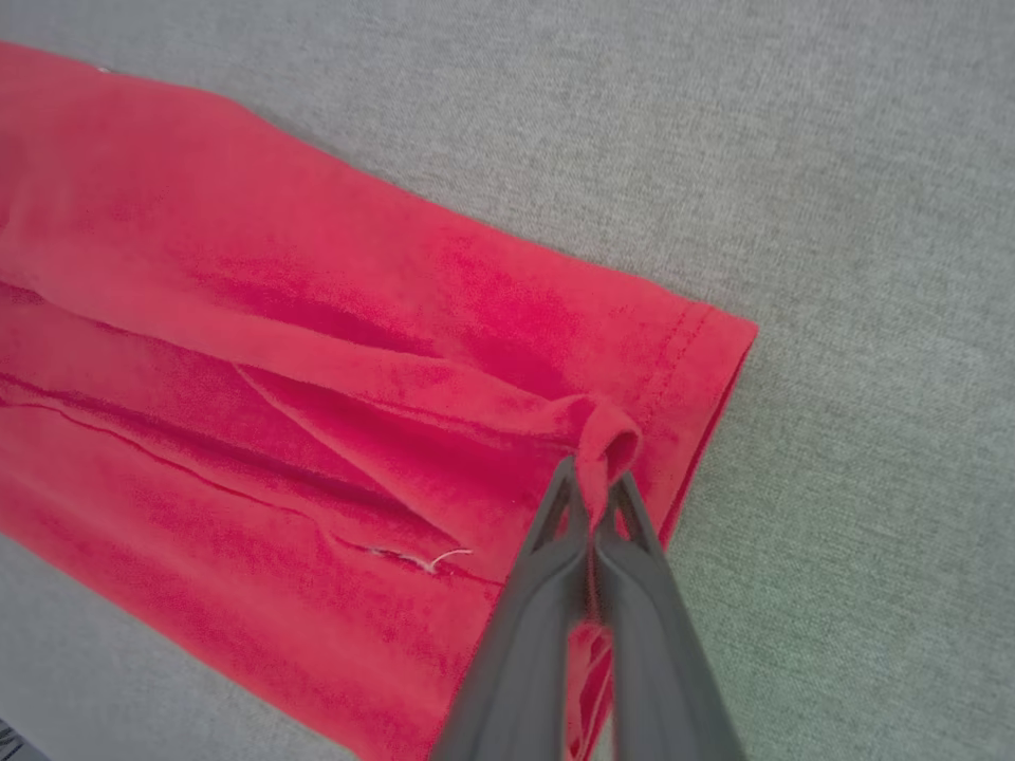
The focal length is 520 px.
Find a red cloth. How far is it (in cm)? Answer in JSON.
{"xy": [226, 318], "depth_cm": 15.0}
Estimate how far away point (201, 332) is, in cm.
14.8
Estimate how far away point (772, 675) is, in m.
0.132
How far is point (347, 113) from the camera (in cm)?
16.8
